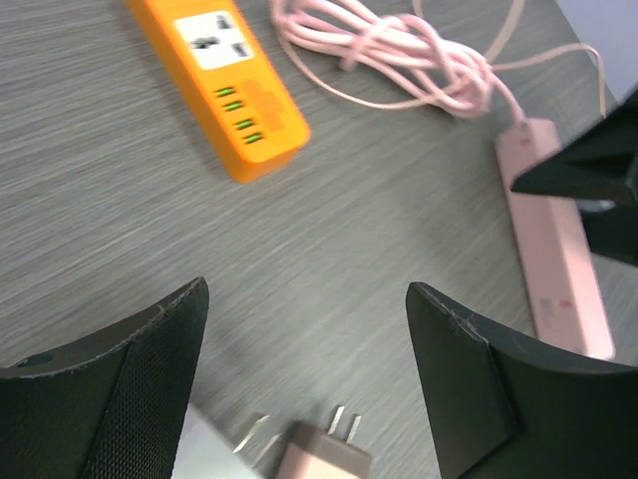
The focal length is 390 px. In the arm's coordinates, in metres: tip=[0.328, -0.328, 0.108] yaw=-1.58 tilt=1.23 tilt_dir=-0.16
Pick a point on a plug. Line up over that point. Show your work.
Plug: pixel (315, 454)
Going straight down, the gripper lands at: (251, 319)
Error right in the picture ≈ 0.031 m
Error up in the picture ≈ -0.070 m
Picture right, in the arm's axes = (cos(yaw), sin(yaw)) = (cos(-1.58), sin(-1.58)) = (-0.009, -1.000)
Picture up, in the arm's axes = (-sin(yaw), cos(yaw)) = (1.000, -0.009)
Move = error right × picture right + error up × picture up = 0.031 × (-0.009, -1.000) + (-0.070) × (1.000, -0.009) = (-0.070, -0.030) m
Goal = tip + move = (0.328, -0.328) + (-0.070, -0.030) = (0.258, -0.358) m
Distance to move = √((-0.070)² + (-0.030)²) = 0.076 m
Lined up to begin with (within 0.02 m)? 0.076 ≥ 0.02, so no
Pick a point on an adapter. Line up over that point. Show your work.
Adapter: pixel (246, 114)
Going straight down, the gripper lands at: (251, 319)
Error right in the picture ≈ -0.019 m
Error up in the picture ≈ 0.112 m
Picture right, in the arm's axes = (cos(yaw), sin(yaw)) = (cos(-1.58), sin(-1.58)) = (-0.009, -1.000)
Picture up, in the arm's axes = (-sin(yaw), cos(yaw)) = (1.000, -0.009)
Move = error right × picture right + error up × picture up = -0.019 × (-0.009, -1.000) + 0.112 × (1.000, -0.009) = (0.112, 0.018) m
Goal = tip + move = (0.328, -0.328) + (0.112, 0.018) = (0.440, -0.310) m
Distance to move = √(0.112² + 0.018²) = 0.113 m
Lined up to begin with (within 0.02 m)? 0.113 ≥ 0.02, so no
